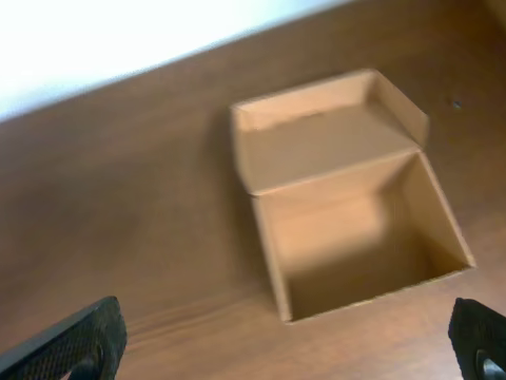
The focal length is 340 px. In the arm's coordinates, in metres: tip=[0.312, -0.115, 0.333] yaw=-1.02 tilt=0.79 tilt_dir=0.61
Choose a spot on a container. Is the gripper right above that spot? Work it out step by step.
Container: pixel (356, 228)
Spot straight below the gripper: (308, 316)
Gap right in the image: about 0.065 m
Gap up in the image: about 0.108 m
Image right, in the arm's axes = (cos(yaw), sin(yaw)) = (cos(-1.02), sin(-1.02)) = (0.523, -0.852)
Image up, in the arm's axes = (-sin(yaw), cos(yaw)) = (0.852, 0.523)
Move = gap right * image right + gap up * image up = 0.065 * (0.523, -0.852) + 0.108 * (0.852, 0.523) = (0.126, 0.001) m
New position = tip + move = (0.312, -0.115) + (0.126, 0.001) = (0.438, -0.114) m
Length of the move = sqrt(0.126^2 + 0.001^2) = 0.126 m
Lined up (within 0.02 m)? 0.126 >= 0.02, so no
